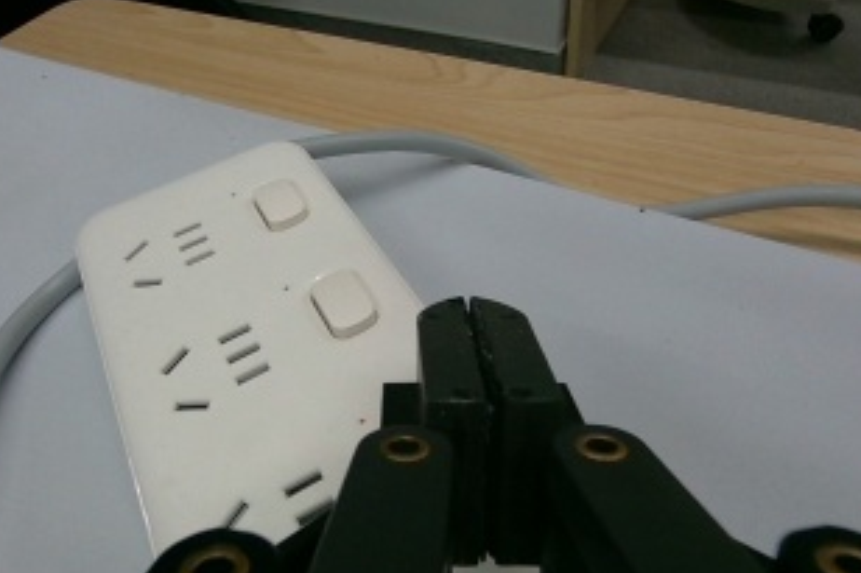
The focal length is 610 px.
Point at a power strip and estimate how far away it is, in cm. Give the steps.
Location: (252, 303)
Endpoints: (109, 387), (416, 303)
Span in the image = sqrt((416 - 109)^2 + (387 - 303)^2) = 318 px
Physical span: about 7.1 cm
Distance = focal length * physical span / span in the image = 610 * 7.1 / 318 = 13.6 cm
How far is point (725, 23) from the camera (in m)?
1.412
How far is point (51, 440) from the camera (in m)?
0.160
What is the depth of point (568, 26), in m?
1.247
